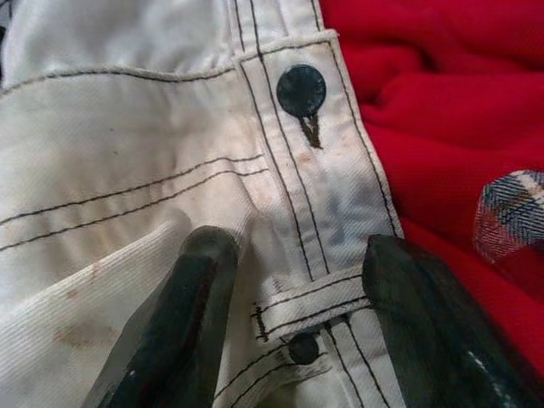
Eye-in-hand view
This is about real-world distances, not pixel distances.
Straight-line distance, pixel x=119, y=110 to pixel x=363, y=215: 0.08 m.
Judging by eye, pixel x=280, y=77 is 0.11 m from the camera.
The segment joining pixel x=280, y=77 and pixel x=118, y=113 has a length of 0.05 m.
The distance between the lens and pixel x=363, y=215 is 0.10 m.
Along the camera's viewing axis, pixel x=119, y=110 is 0.10 m out.
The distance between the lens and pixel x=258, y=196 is 0.11 m.
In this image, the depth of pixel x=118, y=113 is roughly 0.10 m.
